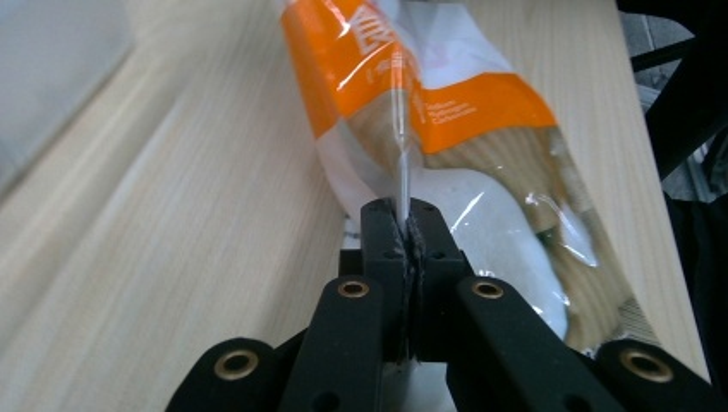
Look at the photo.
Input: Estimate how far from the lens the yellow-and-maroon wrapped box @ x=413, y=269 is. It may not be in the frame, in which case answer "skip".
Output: skip
